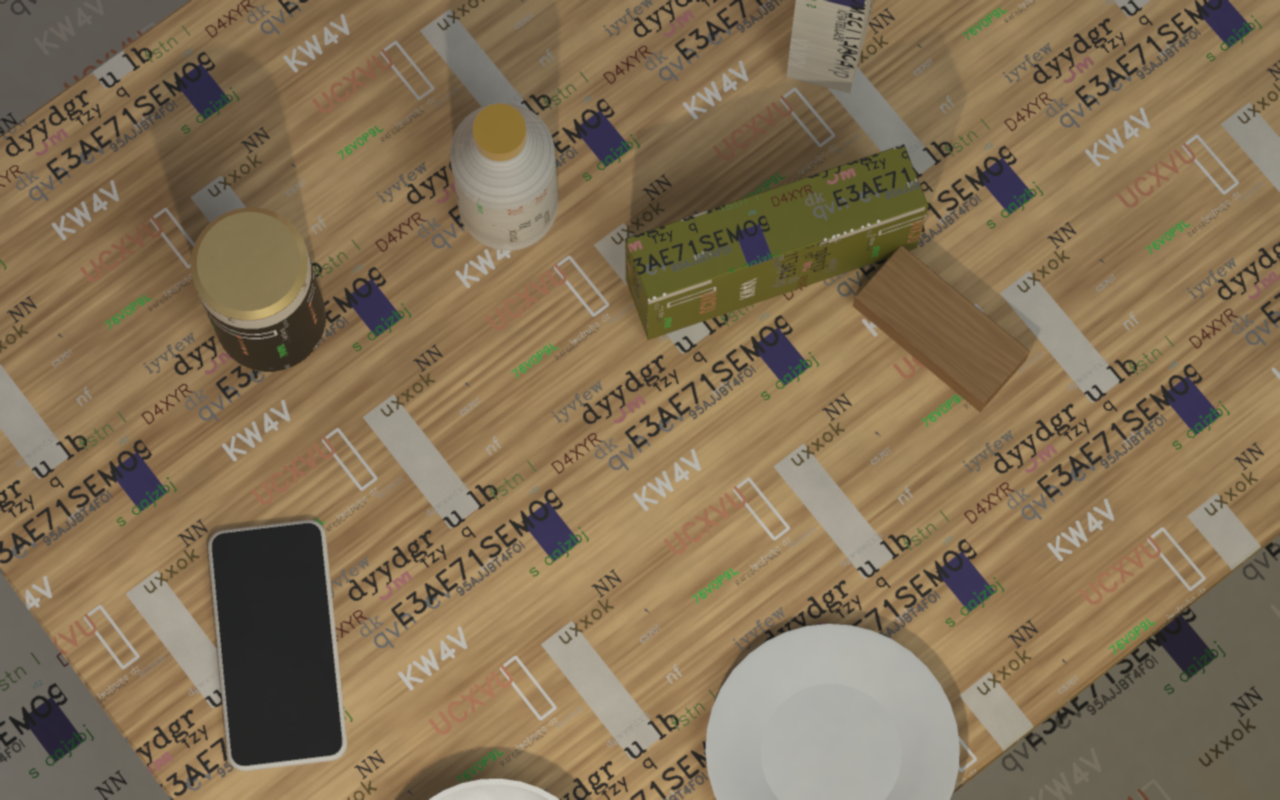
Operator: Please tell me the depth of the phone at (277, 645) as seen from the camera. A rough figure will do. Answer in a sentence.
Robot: The distance from the camera to the phone at (277, 645) is 6 ft.
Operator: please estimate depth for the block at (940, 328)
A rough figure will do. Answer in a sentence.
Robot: In this image, the depth of the block at (940, 328) is roughly 7 ft.
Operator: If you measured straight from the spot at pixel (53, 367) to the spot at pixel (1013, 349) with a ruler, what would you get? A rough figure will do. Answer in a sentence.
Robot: Taking depth into account, the spot at pixel (53, 367) and the spot at pixel (1013, 349) are 2 ft apart.
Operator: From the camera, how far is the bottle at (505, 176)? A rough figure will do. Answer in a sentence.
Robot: In camera coordinates, the bottle at (505, 176) has a depth of 6 ft.
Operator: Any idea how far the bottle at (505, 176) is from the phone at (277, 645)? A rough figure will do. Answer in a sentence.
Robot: Going straight from the bottle at (505, 176) to the phone at (277, 645) covers 1 ft.
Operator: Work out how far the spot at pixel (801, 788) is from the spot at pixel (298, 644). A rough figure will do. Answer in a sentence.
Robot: The direct distance between the spot at pixel (801, 788) and the spot at pixel (298, 644) works out to 1 ft.
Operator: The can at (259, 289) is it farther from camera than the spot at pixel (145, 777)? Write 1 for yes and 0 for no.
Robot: 0
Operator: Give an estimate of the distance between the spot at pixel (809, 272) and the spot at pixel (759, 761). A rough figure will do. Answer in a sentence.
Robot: The spot at pixel (809, 272) and the spot at pixel (759, 761) are 1 ft apart.
